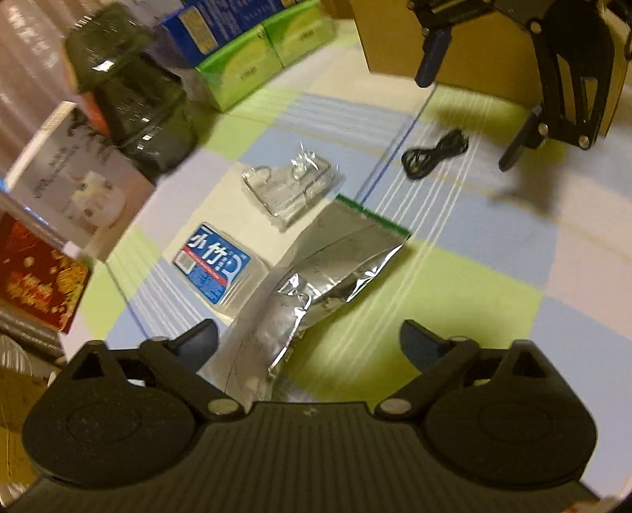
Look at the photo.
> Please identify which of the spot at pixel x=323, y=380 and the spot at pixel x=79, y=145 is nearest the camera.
The spot at pixel x=323, y=380.
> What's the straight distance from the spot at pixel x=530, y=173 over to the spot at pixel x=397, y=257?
161 millimetres.
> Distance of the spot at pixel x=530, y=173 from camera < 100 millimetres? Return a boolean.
False
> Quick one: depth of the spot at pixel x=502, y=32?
191 millimetres.
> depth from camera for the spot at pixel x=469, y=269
200 millimetres.
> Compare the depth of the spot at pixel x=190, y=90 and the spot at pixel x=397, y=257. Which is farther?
The spot at pixel x=190, y=90.
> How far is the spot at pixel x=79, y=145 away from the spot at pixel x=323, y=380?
362 millimetres.
